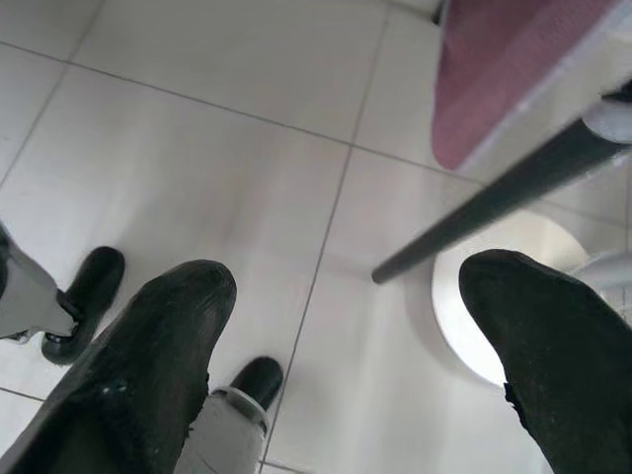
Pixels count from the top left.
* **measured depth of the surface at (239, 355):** 61cm.
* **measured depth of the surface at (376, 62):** 83cm.
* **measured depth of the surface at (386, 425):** 61cm.
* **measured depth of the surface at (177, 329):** 7cm.
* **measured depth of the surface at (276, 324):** 63cm.
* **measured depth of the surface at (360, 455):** 59cm.
